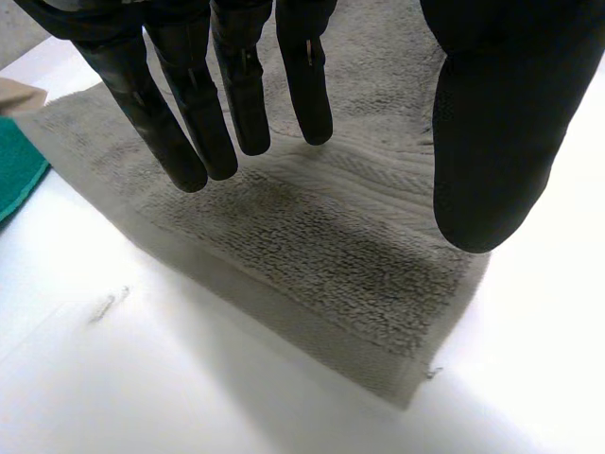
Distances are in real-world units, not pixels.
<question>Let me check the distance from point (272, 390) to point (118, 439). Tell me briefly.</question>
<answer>About 6.8 cm apart.</answer>
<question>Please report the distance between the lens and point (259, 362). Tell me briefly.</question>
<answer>The depth is 15.1 cm.</answer>
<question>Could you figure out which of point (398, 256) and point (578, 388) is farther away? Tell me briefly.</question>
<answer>Point (398, 256) is further.</answer>
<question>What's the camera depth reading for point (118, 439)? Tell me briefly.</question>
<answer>Maybe 15.0 cm.</answer>
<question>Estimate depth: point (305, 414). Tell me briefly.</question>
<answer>Somewhere near 13.5 cm.</answer>
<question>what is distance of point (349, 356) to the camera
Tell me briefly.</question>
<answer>About 14.3 cm.</answer>
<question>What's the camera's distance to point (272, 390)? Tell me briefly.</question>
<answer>Estimated at 14.3 cm.</answer>
